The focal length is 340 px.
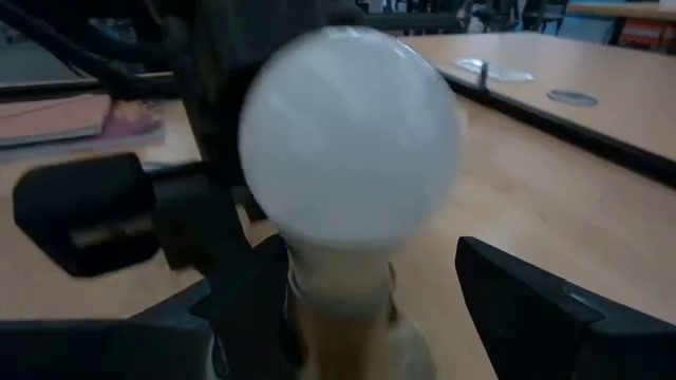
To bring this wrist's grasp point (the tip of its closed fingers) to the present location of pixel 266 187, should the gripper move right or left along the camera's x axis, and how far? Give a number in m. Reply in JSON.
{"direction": "left", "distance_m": 0.029}

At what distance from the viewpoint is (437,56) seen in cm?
81.8

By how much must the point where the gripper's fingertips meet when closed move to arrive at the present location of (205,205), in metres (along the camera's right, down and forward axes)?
(-0.064, -0.013, 0.027)

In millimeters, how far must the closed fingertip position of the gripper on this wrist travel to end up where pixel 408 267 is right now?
135

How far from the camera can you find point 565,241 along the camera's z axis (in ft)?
0.862

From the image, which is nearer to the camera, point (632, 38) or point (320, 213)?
point (320, 213)

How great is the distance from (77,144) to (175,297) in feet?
1.289

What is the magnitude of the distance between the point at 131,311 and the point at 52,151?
0.258 m

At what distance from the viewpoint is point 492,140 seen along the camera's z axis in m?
0.419

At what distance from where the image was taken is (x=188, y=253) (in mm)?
149

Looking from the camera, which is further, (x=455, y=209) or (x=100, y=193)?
(x=455, y=209)

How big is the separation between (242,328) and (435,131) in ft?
0.206

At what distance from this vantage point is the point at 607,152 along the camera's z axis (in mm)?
381

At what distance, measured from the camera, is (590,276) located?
23.2 cm

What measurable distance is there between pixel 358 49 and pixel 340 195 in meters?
0.035

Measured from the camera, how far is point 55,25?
42.7cm

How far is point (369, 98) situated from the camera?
3.14 inches

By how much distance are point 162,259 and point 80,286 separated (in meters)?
0.047

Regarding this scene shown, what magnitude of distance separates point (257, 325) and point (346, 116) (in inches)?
2.05

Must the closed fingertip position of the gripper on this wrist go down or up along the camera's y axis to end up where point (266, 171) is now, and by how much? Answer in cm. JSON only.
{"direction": "up", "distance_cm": 2.3}

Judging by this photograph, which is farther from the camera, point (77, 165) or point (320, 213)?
point (77, 165)

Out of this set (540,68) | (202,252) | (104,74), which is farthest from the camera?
(540,68)

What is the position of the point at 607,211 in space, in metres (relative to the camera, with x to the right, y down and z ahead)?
(0.232, 0.018, 0.297)

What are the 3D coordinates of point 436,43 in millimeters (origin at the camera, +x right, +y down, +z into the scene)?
(272, -417, 973)

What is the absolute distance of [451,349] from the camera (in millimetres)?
184

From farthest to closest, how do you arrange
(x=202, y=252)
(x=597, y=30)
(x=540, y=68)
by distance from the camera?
(x=597, y=30) > (x=540, y=68) > (x=202, y=252)

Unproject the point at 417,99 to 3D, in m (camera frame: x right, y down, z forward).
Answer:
(0.019, -0.022, 0.083)
